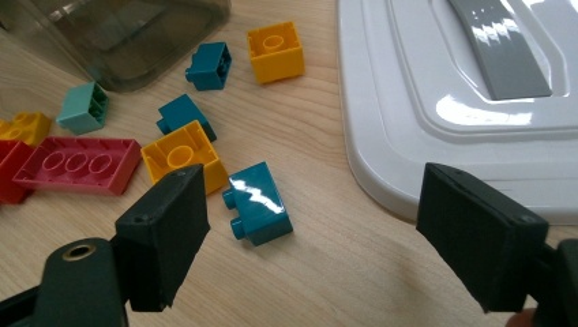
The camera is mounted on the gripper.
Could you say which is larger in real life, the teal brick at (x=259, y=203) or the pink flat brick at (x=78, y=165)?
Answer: pink flat brick
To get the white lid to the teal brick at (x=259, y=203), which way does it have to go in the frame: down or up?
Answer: down
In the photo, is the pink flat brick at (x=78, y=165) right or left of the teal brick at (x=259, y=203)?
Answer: left
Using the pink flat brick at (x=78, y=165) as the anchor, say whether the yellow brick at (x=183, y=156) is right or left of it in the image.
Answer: right
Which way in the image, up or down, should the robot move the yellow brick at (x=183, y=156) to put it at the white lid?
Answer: up
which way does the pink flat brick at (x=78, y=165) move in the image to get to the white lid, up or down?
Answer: up
